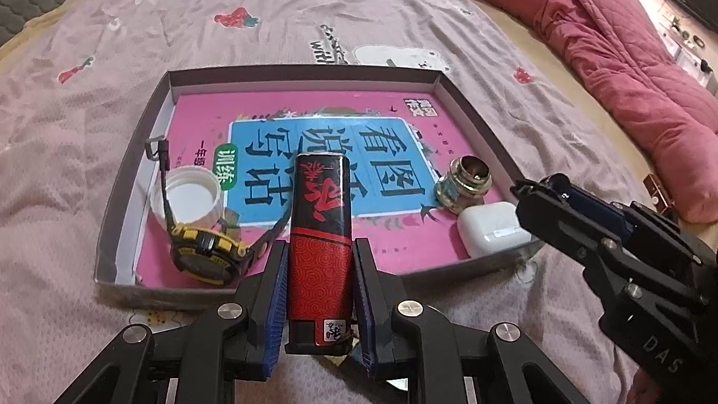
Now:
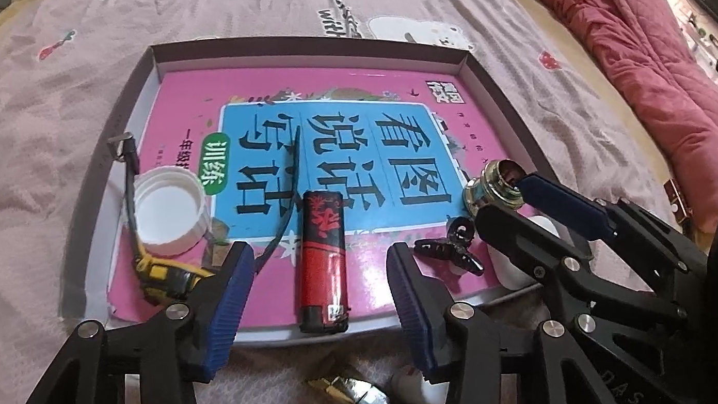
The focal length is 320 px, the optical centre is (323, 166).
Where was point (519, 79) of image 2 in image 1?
[492, 93]
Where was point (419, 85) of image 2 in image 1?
[398, 102]
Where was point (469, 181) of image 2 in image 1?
[440, 177]
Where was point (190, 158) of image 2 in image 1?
[205, 163]
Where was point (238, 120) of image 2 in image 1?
[244, 133]
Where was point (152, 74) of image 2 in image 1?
[168, 96]
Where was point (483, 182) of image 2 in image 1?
[450, 176]
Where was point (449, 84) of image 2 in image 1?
[425, 100]
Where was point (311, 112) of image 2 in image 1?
[305, 126]
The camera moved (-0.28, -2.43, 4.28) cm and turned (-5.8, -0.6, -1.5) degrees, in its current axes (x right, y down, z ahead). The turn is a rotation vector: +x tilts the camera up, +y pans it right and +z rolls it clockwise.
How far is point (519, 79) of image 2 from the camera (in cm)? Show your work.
Same point in image 1: (492, 93)
Lens distortion: too large to triangulate
Depth ≈ 32.6 cm
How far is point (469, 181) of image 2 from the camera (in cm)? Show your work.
Same point in image 1: (440, 177)
Lens distortion: too large to triangulate
Depth ≈ 20.9 cm
